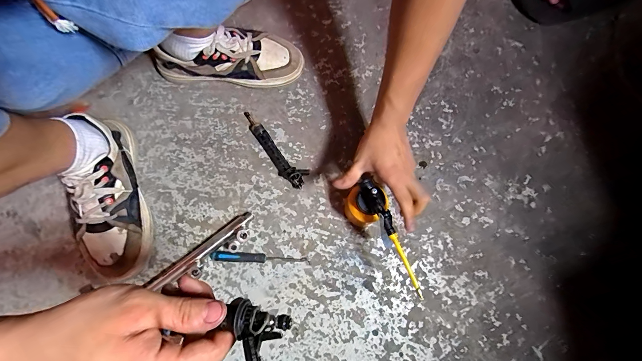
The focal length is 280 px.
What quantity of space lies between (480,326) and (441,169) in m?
0.27

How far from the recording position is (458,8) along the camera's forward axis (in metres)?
0.28

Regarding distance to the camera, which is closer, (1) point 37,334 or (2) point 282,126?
(1) point 37,334

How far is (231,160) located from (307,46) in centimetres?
27.5

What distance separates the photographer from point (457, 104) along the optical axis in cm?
54.8

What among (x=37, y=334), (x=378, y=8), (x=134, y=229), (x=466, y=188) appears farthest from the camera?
(x=378, y=8)

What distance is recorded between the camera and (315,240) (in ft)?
1.58

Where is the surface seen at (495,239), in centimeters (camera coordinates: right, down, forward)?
(30.6, 10.3, 49.0)

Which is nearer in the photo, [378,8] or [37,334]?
[37,334]

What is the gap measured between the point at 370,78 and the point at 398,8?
252mm

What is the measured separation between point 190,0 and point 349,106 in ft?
1.12

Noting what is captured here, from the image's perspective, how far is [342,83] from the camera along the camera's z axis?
547 mm

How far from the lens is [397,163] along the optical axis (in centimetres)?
38.2

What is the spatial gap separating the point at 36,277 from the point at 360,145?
57.4 cm

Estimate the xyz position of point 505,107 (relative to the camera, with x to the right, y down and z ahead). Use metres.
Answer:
(0.360, -0.143, 0.546)

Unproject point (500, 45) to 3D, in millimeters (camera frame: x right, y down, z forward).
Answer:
(366, -275, 569)

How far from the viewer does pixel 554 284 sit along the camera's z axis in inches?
18.78

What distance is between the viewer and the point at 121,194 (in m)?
0.43

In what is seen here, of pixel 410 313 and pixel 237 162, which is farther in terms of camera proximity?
pixel 237 162

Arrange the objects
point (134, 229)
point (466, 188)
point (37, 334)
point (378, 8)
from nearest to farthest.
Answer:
1. point (37, 334)
2. point (134, 229)
3. point (466, 188)
4. point (378, 8)

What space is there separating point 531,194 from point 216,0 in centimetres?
57.0

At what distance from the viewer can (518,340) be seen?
17.84 inches

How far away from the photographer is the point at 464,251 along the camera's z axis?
1.581 feet
